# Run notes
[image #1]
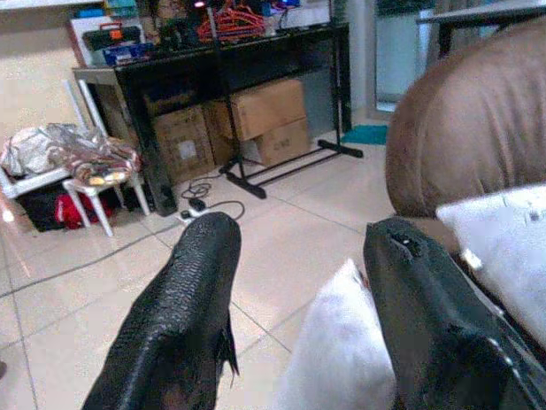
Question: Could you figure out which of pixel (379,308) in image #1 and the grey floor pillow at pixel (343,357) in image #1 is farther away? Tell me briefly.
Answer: The grey floor pillow at pixel (343,357) in image #1, it's more distant.

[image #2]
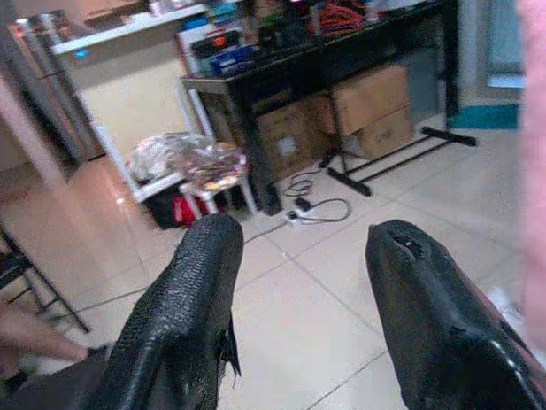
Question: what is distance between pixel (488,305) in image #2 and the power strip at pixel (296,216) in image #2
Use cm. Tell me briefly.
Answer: That's roughly 162.0 cm.

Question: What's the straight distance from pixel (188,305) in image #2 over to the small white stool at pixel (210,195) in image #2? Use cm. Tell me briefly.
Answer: Approximately 160.6 cm.

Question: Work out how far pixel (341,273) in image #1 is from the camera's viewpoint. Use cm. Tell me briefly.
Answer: That's 69.5 cm.

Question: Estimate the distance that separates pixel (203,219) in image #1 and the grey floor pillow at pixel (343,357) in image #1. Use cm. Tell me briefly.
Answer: It's about 52.2 cm.

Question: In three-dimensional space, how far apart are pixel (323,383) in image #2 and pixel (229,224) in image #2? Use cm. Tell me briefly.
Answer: Somewhere around 104.8 cm.

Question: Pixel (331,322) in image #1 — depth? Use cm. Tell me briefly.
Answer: 61.0 cm.

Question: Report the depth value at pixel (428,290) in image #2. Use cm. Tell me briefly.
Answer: Estimated at 6.9 cm.

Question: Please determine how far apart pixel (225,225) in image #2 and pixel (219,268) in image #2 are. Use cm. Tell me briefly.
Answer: They're about 1.5 cm apart.

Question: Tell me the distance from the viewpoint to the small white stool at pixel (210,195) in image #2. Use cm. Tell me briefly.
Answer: The depth is 164.4 cm.

